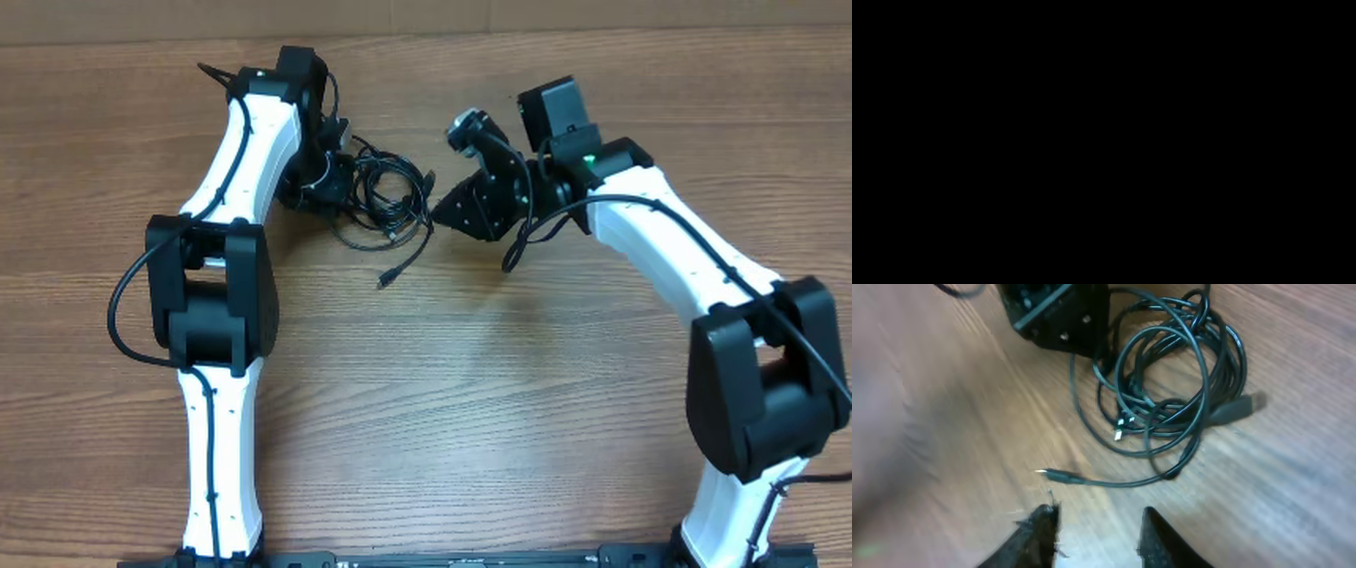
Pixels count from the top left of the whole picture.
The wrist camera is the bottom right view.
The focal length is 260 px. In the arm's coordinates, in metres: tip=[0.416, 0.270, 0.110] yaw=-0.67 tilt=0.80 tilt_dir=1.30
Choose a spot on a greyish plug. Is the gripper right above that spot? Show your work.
Greyish plug: at (1246, 404)
Where the gripper would land: (1157, 511)
Error right in the image ≈ 0.071 m
Error up in the image ≈ 0.075 m
Image right, in the arm's axes = (cos(yaw), sin(yaw)) = (cos(-0.67), sin(-0.67)) = (0.784, -0.621)
Image up, in the arm's axes = (-sin(yaw), cos(yaw)) = (0.621, 0.784)
Move = error right × image right + error up × image up = 0.071 × (0.784, -0.621) + 0.075 × (0.621, 0.784) = (0.102, 0.015) m
Goal = tip + move = (0.416, 0.270) + (0.102, 0.015) = (0.518, 0.285) m
Length of the move = √(0.102² + 0.015²) = 0.103 m
Lined up (within 0.02 m)? 0.103 ≥ 0.02, so no
